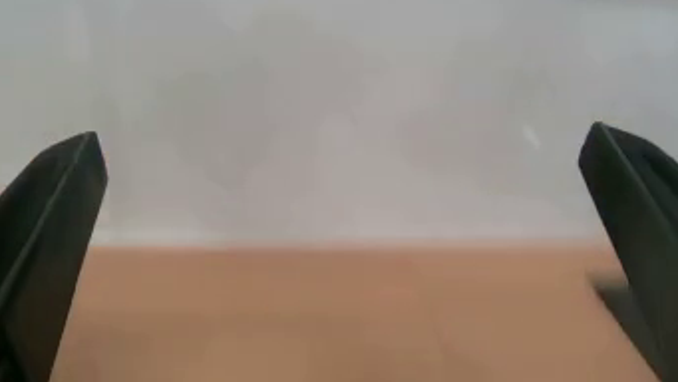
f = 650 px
(1) Which is at less depth: point (205, 343) or point (551, 295)? Use a full sentence.
Solution: Measured from the camera, the closer of point (205, 343) and point (551, 295) is point (205, 343).
(2) Distance from camera: which is greater, point (551, 38) or point (446, 221)? Use a full sentence.
Solution: Seen from the camera, of point (551, 38) and point (446, 221) the further one is point (446, 221).
(3) Estimate depth: point (257, 68). Use inches. Use a full sentence.
Solution: The distance from the camera to point (257, 68) is 23.6 inches.
(4) What's the depth of point (418, 373) in this frame? Use inches. Use a full sentence.
Solution: The camera sees point (418, 373) at a depth of 23.8 inches.
(5) How far away does point (430, 317) sit from the point where this was shot? Use inches. Use a full sentence.
Solution: The estimated depth of point (430, 317) from the camera is 26.4 inches.
